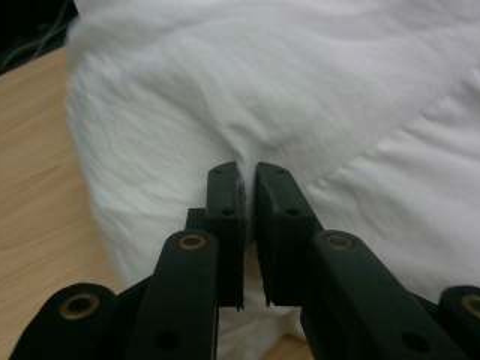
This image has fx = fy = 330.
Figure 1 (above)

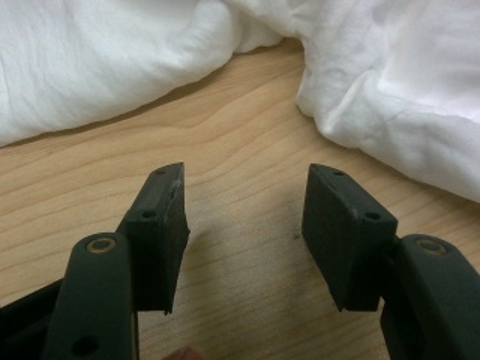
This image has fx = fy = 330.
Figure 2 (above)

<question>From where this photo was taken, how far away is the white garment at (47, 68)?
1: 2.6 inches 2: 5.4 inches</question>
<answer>2</answer>
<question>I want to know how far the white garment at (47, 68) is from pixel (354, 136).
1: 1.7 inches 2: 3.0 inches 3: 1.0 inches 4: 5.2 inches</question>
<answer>4</answer>
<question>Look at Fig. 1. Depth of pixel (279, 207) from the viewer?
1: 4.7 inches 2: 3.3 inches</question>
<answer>2</answer>
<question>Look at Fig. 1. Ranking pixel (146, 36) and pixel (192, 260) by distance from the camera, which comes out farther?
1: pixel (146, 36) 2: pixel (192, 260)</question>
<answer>1</answer>
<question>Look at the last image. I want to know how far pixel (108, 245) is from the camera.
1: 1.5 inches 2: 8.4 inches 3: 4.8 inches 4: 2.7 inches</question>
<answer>4</answer>
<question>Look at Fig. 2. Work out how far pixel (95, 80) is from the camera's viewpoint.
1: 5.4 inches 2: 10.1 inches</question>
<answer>1</answer>
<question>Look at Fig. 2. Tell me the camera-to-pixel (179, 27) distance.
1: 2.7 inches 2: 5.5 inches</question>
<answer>2</answer>
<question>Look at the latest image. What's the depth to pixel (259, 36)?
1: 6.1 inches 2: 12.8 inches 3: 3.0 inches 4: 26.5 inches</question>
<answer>1</answer>
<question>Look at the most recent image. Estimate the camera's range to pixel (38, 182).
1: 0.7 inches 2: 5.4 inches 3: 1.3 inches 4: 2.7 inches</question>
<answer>2</answer>
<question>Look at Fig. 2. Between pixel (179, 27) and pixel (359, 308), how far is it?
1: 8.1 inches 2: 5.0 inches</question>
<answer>2</answer>
